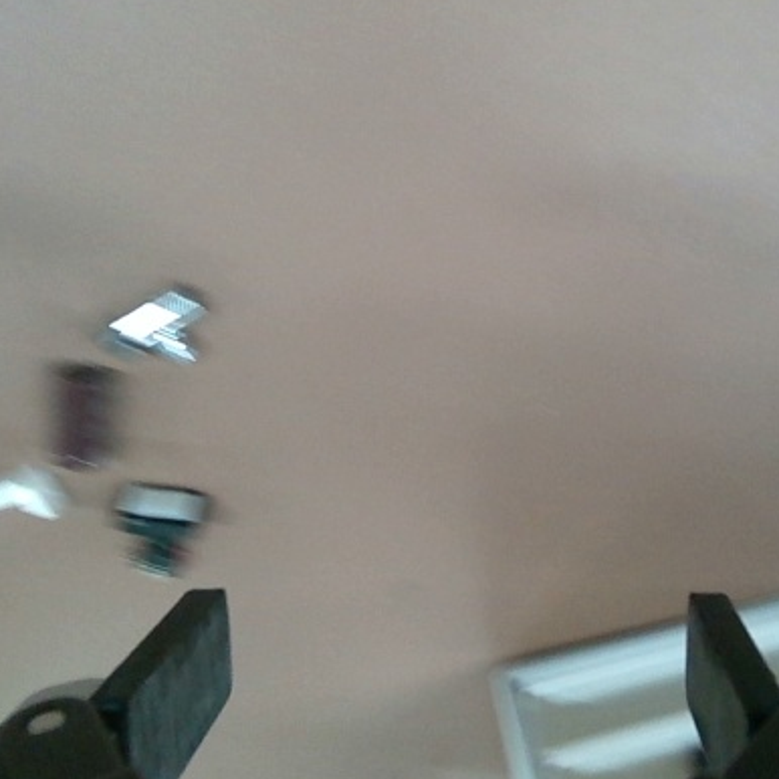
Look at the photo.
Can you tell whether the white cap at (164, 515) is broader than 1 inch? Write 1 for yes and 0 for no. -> 1
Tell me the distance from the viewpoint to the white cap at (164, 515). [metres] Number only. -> 0.501
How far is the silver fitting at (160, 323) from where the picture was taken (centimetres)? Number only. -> 47.4
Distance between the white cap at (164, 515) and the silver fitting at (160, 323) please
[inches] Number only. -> 5.0
